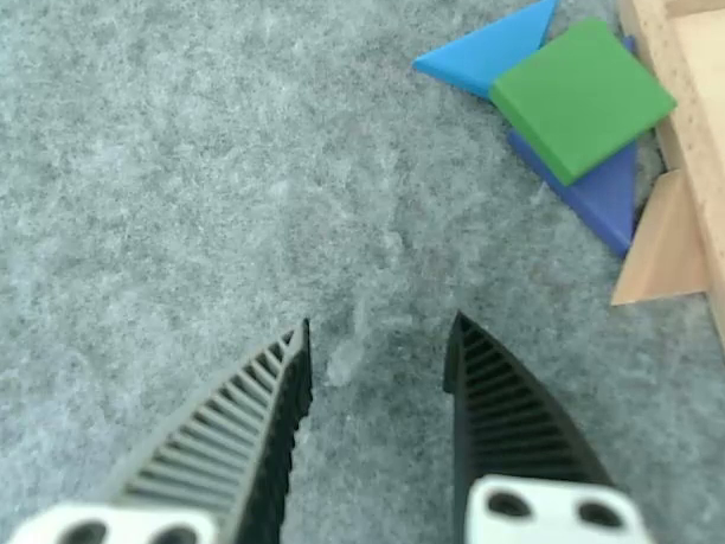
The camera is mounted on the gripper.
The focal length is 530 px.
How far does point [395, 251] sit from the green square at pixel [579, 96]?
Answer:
65mm.
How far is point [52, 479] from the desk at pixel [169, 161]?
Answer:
94mm.
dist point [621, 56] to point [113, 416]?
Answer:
169mm.
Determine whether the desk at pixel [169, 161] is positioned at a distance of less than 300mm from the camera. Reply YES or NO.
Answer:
YES.
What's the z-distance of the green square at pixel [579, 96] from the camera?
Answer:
143mm.
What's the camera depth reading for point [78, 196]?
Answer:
162mm.
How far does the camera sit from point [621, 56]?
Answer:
145mm.
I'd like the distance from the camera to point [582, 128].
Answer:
141mm.
